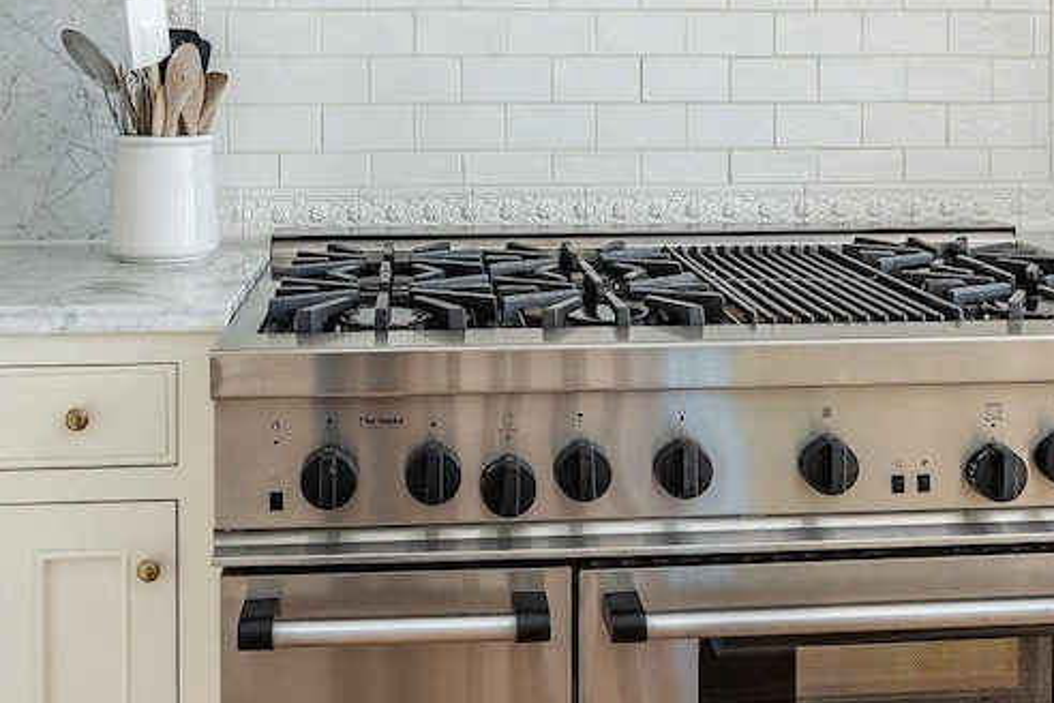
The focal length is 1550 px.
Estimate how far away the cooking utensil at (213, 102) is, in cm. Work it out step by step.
Opposite edges: (217, 71), (208, 133)
Actual size across the view ≈ 9.7 cm
Size in pixels = √((217 − 208)² + (133 − 71)²) = 63 px
Distance = focal length × actual size / size in pixels = 1550 × 9.7 / 63 = 238.7 cm
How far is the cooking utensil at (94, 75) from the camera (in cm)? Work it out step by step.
Opposite edges: (64, 30), (132, 133)
Actual size across the view ≈ 18.4 cm
Size in pixels = √((132 − 64)² + (133 − 30)²) = 123 px
Distance = focal length × actual size / size in pixels = 1550 × 18.4 / 123 = 231.9 cm
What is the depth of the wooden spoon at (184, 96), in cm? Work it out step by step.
Opposite edges: (183, 44), (185, 135)
Actual size across the view ≈ 13.4 cm
Size in pixels = √((185 − 183)² + (135 − 44)²) = 91 px
Distance = focal length × actual size / size in pixels = 1550 × 13.4 / 91 = 228.2 cm
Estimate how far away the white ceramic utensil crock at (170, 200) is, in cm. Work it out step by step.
Opposite edges: (165, 136), (165, 265)
Actual size across the view ≈ 18.7 cm
Size in pixels = 265 − 136 = 129 px
Distance = focal length × actual size / size in pixels = 1550 × 18.7 / 129 = 224.7 cm
